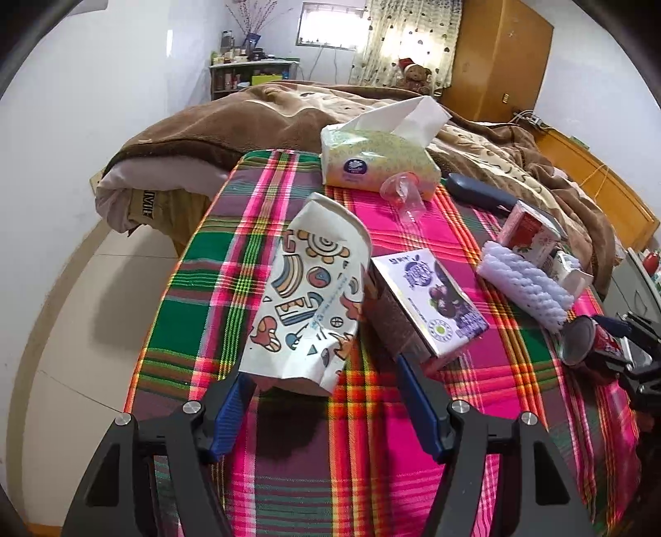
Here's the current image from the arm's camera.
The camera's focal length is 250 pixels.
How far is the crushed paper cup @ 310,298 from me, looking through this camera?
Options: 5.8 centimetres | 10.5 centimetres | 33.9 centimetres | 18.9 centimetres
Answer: 10.5 centimetres
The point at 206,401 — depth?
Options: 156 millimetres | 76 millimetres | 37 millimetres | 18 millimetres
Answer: 76 millimetres
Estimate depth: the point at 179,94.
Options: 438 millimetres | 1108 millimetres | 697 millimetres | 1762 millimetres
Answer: 1108 millimetres
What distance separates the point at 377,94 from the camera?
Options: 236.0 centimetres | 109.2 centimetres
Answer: 109.2 centimetres
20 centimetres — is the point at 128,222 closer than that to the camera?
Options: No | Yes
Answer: No
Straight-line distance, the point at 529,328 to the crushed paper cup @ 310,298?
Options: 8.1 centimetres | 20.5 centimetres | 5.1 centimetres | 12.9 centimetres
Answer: 20.5 centimetres
